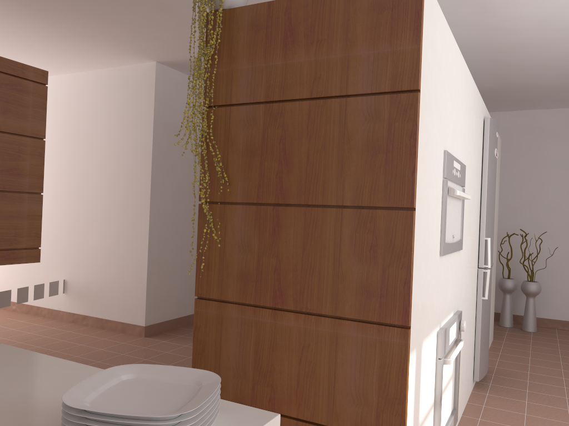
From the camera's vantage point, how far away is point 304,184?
6.05ft

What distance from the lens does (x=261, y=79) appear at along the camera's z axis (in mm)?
1941

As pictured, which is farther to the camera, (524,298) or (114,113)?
(524,298)

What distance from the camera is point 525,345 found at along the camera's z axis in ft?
15.5

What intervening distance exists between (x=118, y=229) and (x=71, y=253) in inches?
26.6

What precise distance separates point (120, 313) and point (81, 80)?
2.33 meters

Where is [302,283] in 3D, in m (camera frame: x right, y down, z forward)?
(0.07, 0.26, 1.84)

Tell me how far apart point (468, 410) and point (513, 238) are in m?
3.29

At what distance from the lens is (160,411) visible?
2.46 feet

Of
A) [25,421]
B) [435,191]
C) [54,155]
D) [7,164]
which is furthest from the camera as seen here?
[54,155]

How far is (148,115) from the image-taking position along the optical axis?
449 centimetres

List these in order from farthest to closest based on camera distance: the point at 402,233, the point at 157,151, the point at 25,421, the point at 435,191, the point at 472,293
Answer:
the point at 157,151, the point at 472,293, the point at 435,191, the point at 402,233, the point at 25,421

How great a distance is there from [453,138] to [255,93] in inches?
39.1

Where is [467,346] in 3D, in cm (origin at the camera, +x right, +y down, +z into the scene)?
(115, 84, 309)

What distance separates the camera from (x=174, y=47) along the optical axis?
13.3 feet

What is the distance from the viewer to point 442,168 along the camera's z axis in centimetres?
208

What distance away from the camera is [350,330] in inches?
68.9

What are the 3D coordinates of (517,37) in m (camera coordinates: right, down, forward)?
(1.66, -1.26, 3.52)

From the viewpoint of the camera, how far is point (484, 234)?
3.42 m

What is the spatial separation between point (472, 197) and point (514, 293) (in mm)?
3305

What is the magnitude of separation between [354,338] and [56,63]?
420cm

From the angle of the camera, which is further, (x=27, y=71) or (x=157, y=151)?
(x=157, y=151)

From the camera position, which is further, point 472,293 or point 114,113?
point 114,113
